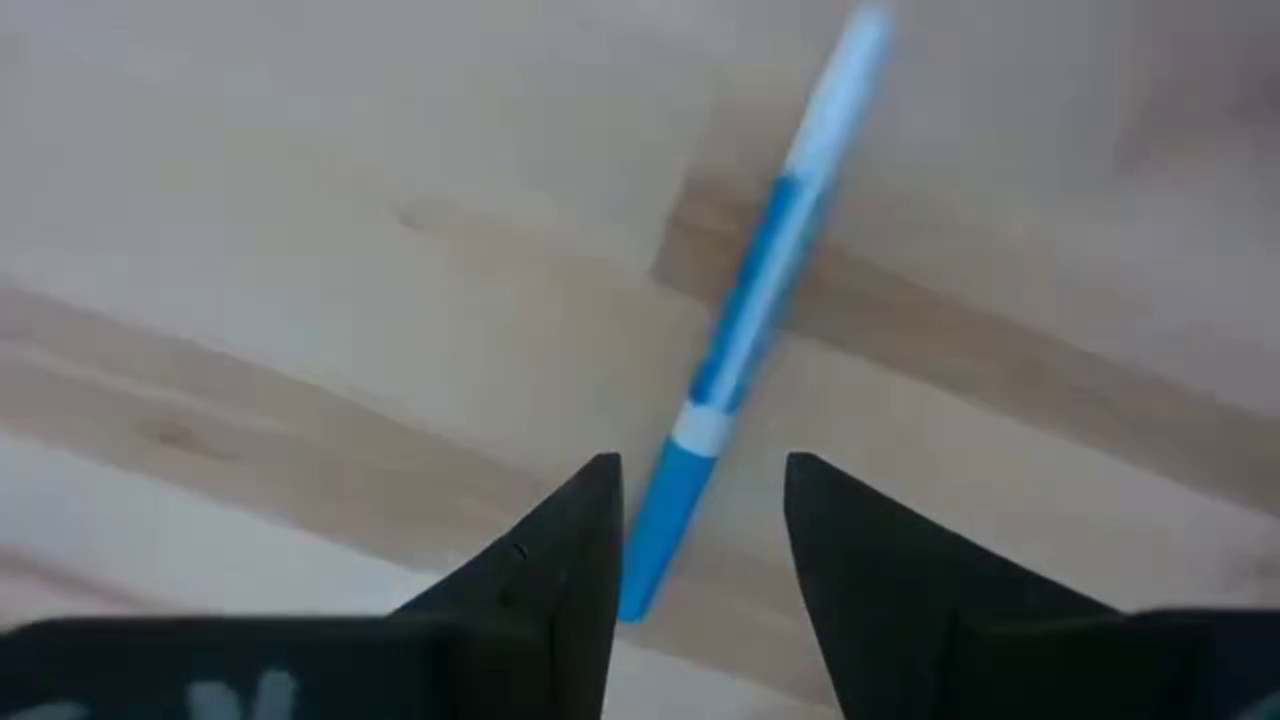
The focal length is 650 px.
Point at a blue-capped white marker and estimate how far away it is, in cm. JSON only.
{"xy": [843, 93], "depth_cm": 13.0}
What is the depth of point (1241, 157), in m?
0.13
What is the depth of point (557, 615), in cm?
6.1
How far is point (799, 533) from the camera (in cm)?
9.8
